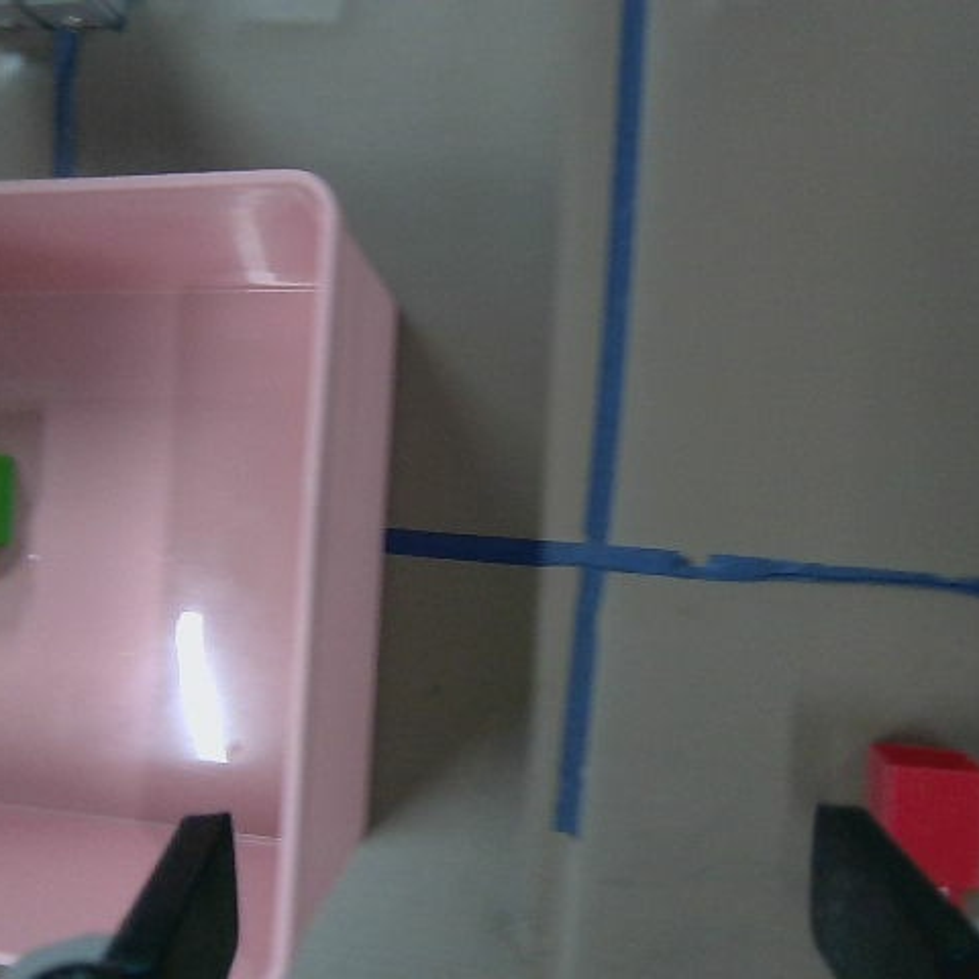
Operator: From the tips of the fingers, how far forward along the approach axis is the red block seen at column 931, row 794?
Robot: Looks like 0.150 m.
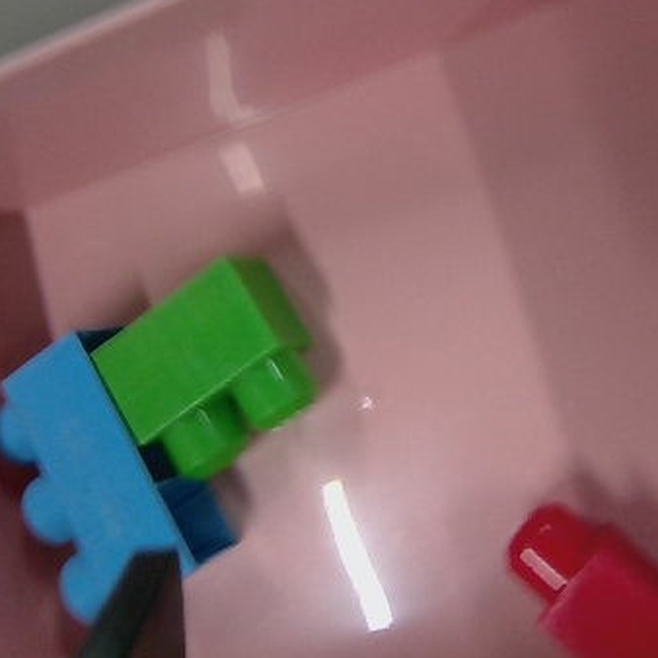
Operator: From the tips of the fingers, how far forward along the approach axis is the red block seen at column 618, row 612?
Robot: Looks like 0.107 m.
